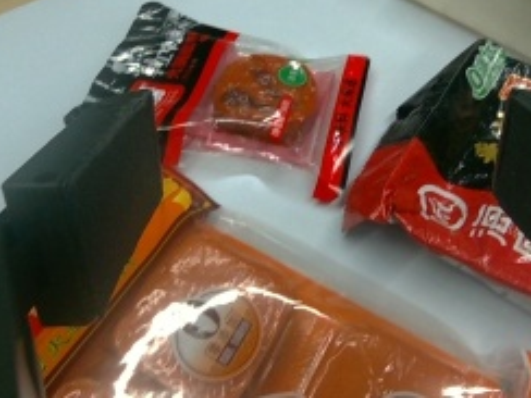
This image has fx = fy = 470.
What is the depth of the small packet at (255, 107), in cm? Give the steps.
Actual size ≈ 15.4 cm
Endpoints: (104, 68), (352, 132)
Size in the image = √((352 - 104)² + (132 - 68)²) = 256 px
Depth = focal length × actual size / size in the image = 470 × 15.4 / 256 = 28.3 cm
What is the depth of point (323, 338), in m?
0.186
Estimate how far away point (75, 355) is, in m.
0.180
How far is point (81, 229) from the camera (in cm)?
6.3
